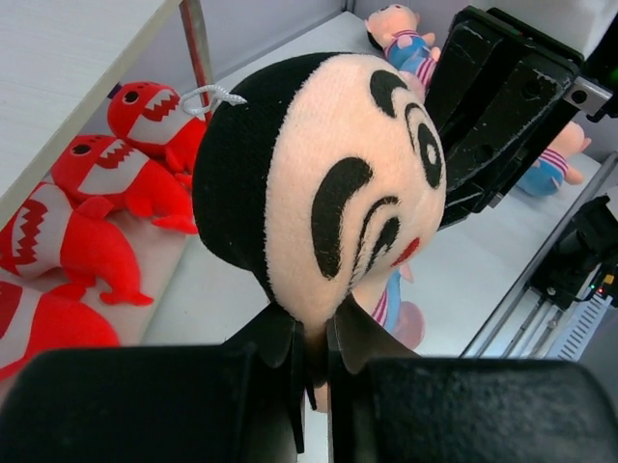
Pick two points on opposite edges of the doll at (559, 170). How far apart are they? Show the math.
True span ≈ 14.4 cm
Edges: (537, 196), (587, 138)
Span in pixels = √((587 - 537)² + (196 - 138)²) = 77 px
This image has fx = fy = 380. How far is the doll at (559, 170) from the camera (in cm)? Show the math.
Distance from the camera = focal length × true span / span in pixels = 380 × 14.4 / 77 = 71.1 cm
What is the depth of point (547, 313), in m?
0.59
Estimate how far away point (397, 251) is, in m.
0.12
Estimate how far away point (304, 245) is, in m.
0.09
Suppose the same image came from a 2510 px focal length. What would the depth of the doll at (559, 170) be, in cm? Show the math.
Distance from the camera = focal length × true span / span in pixels = 2510 × 14.4 / 77 = 469.4 cm
